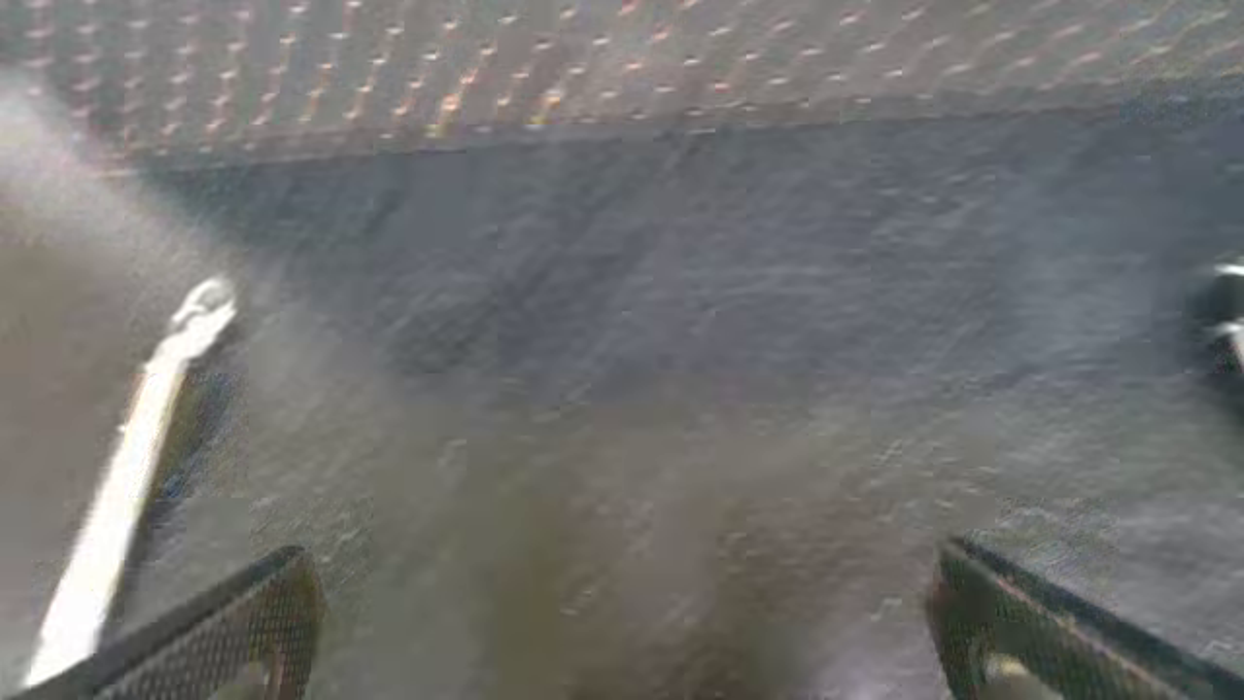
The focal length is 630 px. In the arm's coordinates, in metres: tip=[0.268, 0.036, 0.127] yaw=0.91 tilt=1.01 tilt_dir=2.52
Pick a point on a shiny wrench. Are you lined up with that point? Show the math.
Shiny wrench: pixel (80, 605)
Spot straight below the gripper: (652, 660)
Gap right in the picture: about -0.213 m
Gap up in the picture: about 0.012 m
Picture right, in the arm's axes = (cos(yaw), sin(yaw)) = (cos(0.91), sin(0.91)) = (0.614, 0.790)
Picture up, in the arm's axes = (-sin(yaw), cos(yaw)) = (-0.790, 0.614)
Move = gap right * picture right + gap up * picture up = -0.213 * (0.614, 0.790) + 0.012 * (-0.790, 0.614) = (-0.140, -0.161) m
Goal = tip + move = (0.268, 0.036) + (-0.140, -0.161) = (0.128, -0.125) m
Length of the move = sqrt((-0.140)^2 + (-0.161)^2) = 0.213 m
Lined up (within 0.02 m)? 0.213 >= 0.02, so no
